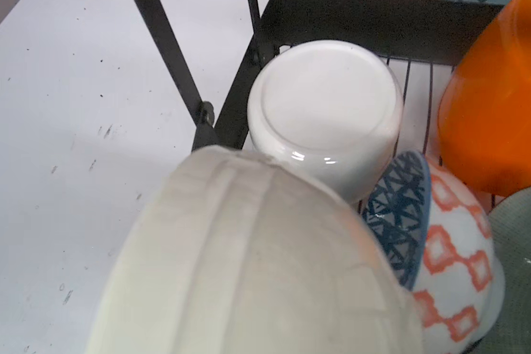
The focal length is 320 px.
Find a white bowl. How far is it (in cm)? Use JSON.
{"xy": [326, 104], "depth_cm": 20.8}
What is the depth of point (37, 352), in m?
0.249
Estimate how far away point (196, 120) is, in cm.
17.3
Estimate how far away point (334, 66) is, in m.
0.218
